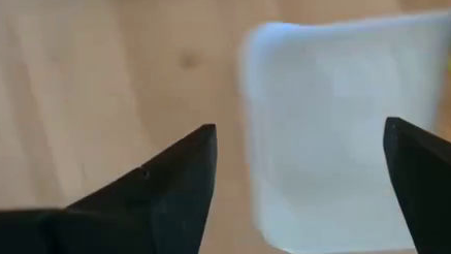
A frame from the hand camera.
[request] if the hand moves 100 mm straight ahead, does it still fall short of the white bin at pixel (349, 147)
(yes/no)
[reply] Yes.
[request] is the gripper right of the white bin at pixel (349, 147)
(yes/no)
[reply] No.
